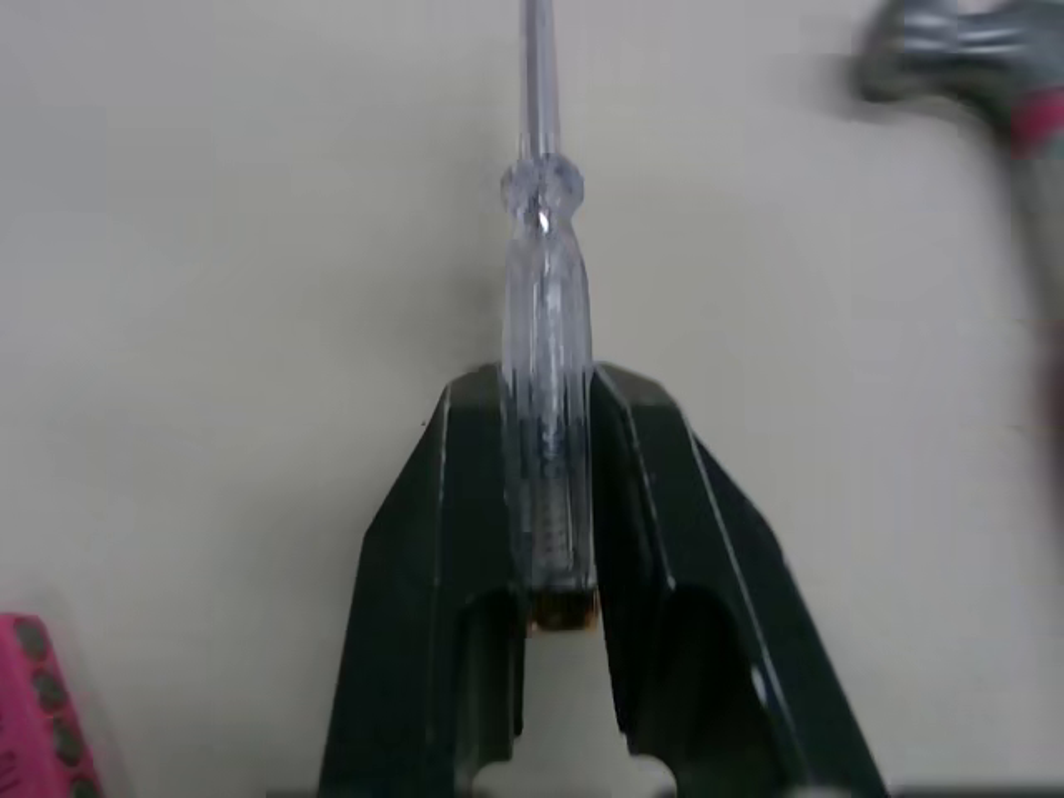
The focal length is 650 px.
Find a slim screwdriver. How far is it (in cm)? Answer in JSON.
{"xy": [546, 300], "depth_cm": 9.5}
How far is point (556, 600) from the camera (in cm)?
8.2
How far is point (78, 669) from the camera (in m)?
0.12
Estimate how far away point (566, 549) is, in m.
0.08
